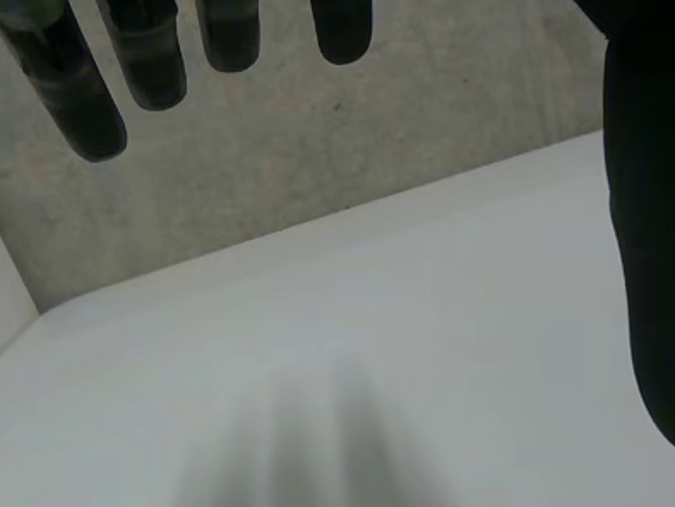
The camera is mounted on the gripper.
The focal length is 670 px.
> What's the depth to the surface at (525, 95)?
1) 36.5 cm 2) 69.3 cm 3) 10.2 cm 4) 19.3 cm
2) 69.3 cm
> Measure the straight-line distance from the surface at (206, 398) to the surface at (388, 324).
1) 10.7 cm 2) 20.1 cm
1) 10.7 cm
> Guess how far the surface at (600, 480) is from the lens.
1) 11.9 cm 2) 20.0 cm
2) 20.0 cm
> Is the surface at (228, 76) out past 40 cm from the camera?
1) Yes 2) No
1) Yes
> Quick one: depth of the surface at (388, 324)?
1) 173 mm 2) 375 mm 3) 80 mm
2) 375 mm
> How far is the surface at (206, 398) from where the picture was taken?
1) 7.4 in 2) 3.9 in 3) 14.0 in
3) 14.0 in
